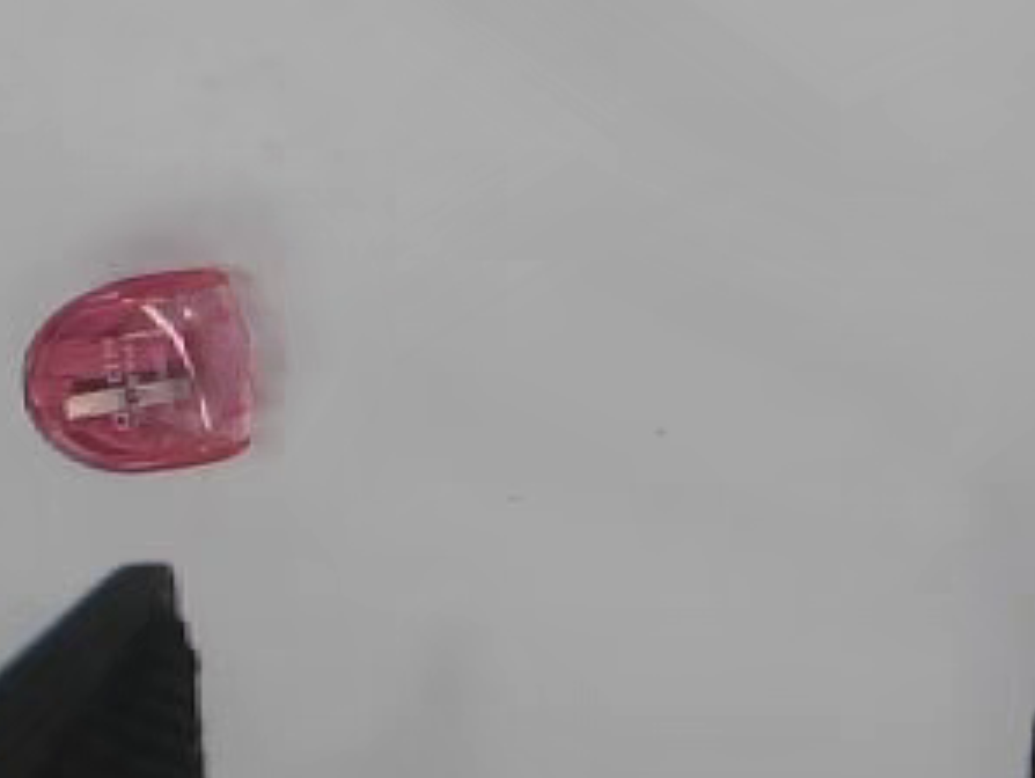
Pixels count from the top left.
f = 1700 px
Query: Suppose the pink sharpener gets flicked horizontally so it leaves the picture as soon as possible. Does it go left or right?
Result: Left.
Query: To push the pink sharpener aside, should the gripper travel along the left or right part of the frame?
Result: Left.
